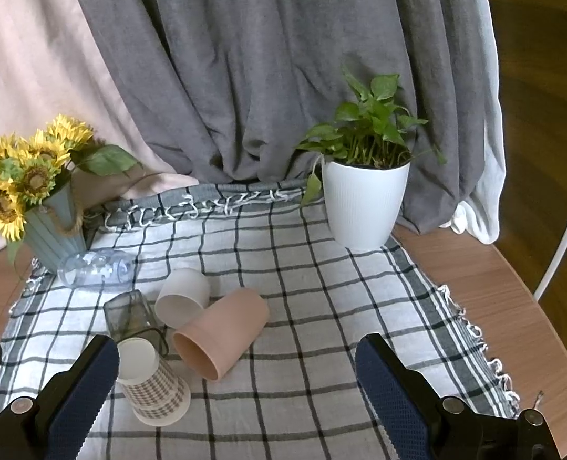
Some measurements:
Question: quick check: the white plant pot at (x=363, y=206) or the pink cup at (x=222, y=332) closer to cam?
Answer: pink cup

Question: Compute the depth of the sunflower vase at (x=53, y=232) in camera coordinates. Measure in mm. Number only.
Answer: 448

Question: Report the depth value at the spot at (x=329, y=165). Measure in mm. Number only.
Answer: 459

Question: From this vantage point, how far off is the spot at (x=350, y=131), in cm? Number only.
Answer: 44.4

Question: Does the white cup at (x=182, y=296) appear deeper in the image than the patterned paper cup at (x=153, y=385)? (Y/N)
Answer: Y

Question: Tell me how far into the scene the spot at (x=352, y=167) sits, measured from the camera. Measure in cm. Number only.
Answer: 43.4

